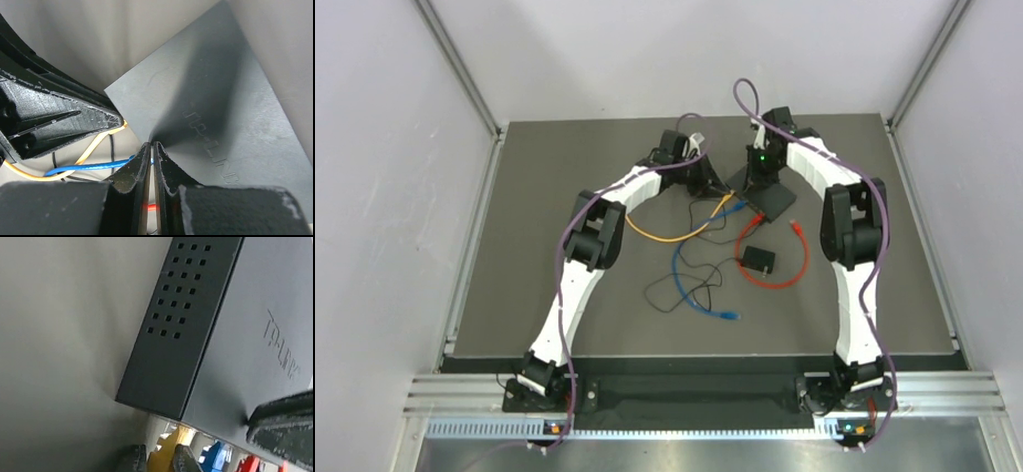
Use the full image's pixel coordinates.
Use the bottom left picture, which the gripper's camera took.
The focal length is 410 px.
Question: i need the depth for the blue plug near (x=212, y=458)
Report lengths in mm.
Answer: About 185 millimetres from the camera.

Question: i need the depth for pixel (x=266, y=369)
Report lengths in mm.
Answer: About 188 millimetres from the camera.

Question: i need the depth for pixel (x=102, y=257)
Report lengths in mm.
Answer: About 122 millimetres from the camera.

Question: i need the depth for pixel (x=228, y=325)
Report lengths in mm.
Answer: About 143 millimetres from the camera.

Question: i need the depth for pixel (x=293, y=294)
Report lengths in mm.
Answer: About 199 millimetres from the camera.

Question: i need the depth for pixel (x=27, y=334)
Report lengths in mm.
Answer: About 103 millimetres from the camera.

